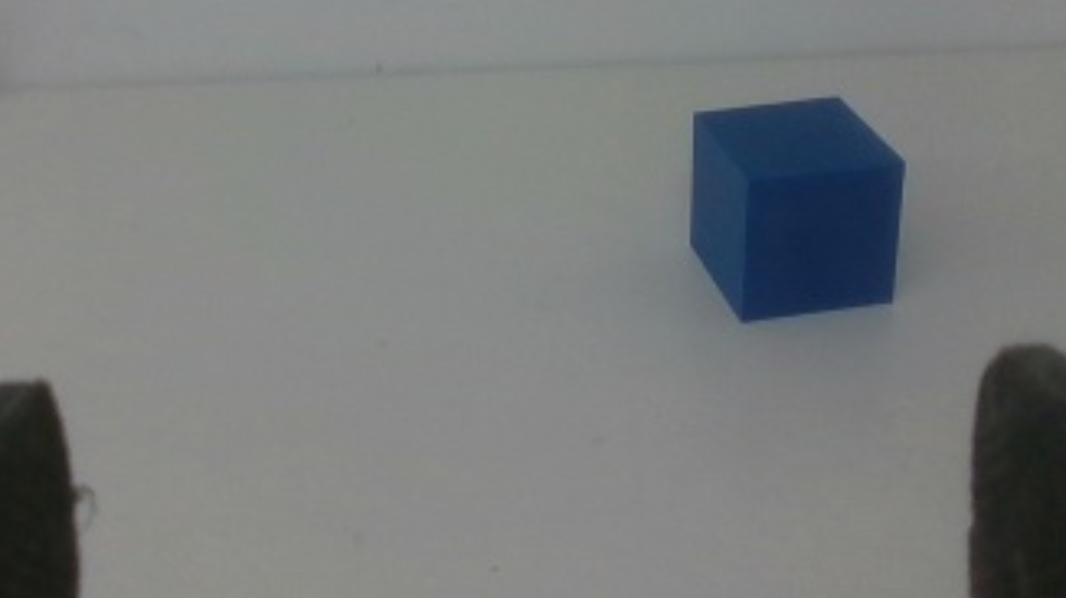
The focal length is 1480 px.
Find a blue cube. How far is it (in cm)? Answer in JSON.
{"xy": [796, 207], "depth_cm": 44.8}
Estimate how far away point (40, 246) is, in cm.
52.9
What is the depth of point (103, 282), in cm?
50.3
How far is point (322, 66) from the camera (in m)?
0.65
